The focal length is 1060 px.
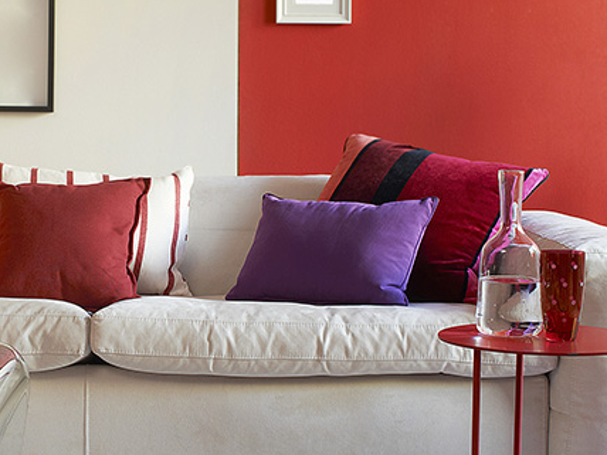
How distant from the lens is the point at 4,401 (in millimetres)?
1523

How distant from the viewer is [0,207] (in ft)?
9.18

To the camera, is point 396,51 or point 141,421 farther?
point 396,51

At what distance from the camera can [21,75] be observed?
3.66 meters

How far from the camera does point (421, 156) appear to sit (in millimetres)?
2996

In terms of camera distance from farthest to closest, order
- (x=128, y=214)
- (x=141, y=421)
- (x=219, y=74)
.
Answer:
1. (x=219, y=74)
2. (x=128, y=214)
3. (x=141, y=421)

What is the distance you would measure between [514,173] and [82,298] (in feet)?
4.09

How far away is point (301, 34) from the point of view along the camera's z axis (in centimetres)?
378

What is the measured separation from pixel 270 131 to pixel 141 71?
19.8 inches

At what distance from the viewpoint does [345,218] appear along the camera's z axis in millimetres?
2754

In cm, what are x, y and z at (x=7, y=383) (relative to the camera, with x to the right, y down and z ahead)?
(-45, 24, 158)

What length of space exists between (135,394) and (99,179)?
2.97 feet

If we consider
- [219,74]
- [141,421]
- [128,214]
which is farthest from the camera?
[219,74]

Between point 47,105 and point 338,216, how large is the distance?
4.57 ft

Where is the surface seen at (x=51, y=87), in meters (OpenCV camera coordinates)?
(-0.88, -0.49, 3.66)

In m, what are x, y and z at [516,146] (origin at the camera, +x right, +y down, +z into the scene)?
(0.74, -0.28, 3.86)

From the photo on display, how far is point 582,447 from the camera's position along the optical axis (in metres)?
2.44

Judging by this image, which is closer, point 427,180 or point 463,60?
point 427,180

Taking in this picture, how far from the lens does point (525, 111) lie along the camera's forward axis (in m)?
3.86

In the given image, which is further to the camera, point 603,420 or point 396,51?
point 396,51

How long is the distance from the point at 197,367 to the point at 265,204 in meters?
0.65

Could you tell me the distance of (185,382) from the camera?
241cm

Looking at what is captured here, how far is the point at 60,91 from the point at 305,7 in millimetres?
910
